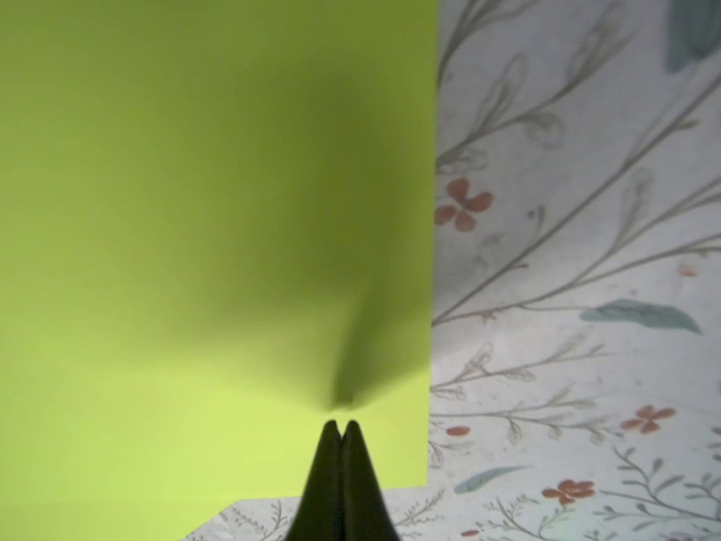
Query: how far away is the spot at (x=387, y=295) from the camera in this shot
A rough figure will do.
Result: 8 centimeters
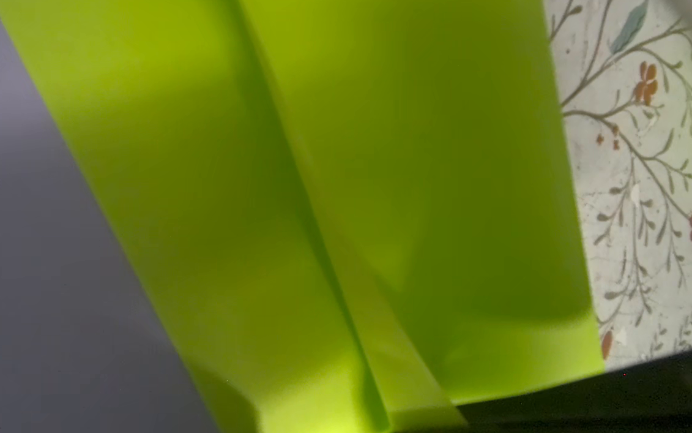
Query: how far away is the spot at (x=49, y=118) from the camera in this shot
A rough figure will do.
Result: 6 centimeters
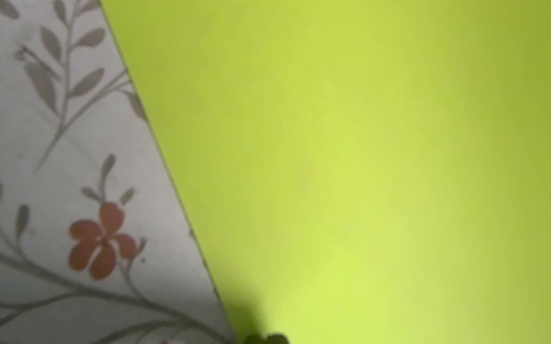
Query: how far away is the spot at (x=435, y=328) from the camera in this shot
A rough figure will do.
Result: 12 centimeters
